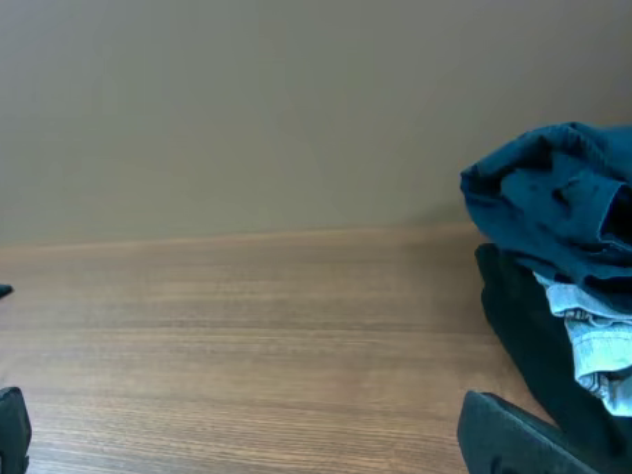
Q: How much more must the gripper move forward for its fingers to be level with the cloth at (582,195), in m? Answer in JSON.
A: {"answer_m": 0.209}
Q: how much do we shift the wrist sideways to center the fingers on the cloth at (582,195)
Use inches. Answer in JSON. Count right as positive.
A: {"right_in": 8.4}
